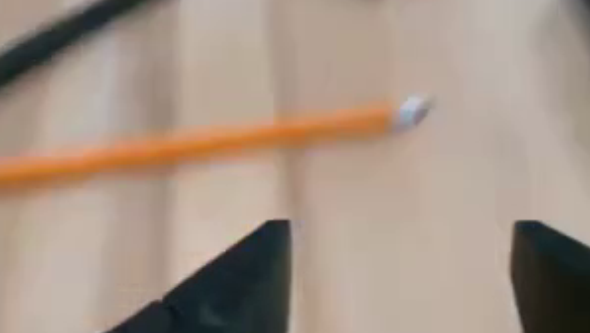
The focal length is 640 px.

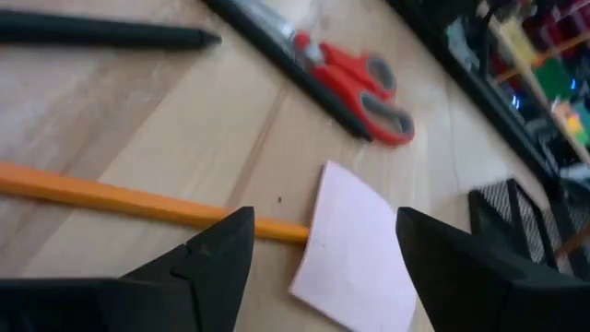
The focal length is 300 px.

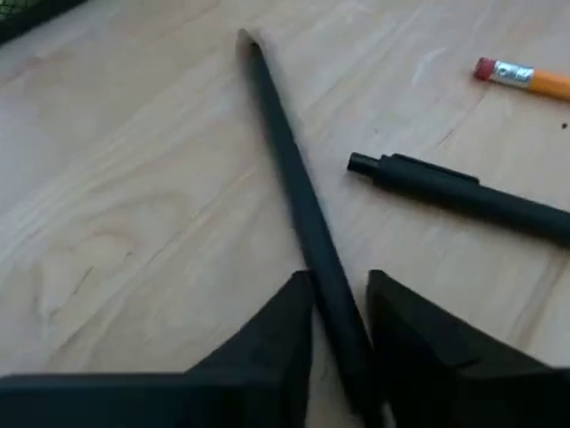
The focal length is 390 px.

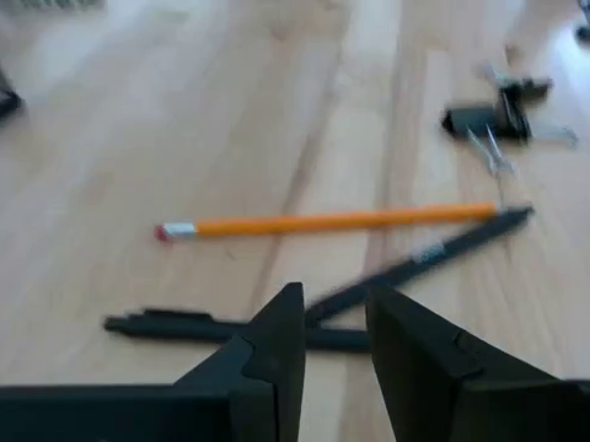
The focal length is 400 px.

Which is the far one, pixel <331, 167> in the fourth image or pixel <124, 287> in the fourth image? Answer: pixel <331, 167> in the fourth image
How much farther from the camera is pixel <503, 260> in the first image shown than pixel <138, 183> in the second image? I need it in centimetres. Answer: 16.4
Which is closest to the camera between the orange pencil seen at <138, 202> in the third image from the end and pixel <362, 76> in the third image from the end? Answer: orange pencil seen at <138, 202> in the third image from the end
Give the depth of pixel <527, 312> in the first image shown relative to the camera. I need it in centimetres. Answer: 9.7
